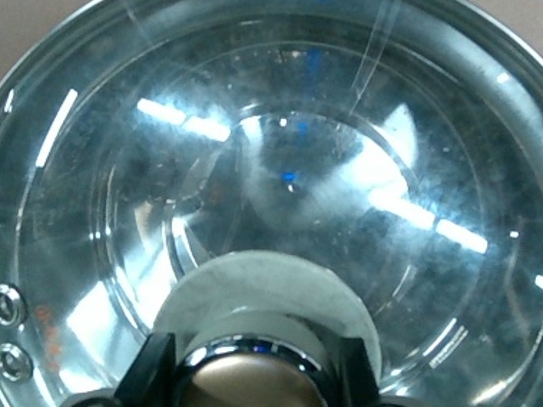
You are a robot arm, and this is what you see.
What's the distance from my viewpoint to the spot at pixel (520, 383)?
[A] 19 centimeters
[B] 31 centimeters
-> A
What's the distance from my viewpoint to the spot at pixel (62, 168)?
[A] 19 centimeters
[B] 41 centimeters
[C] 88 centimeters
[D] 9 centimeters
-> A
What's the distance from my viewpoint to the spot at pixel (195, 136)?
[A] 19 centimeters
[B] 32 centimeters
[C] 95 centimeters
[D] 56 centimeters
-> A
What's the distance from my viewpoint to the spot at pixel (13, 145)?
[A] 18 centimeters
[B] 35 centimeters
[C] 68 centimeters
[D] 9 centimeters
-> A
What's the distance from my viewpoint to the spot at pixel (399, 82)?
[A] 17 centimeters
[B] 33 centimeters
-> A
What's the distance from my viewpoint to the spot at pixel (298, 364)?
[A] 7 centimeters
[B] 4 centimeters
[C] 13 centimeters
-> C
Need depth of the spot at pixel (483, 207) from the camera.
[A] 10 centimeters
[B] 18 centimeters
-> B
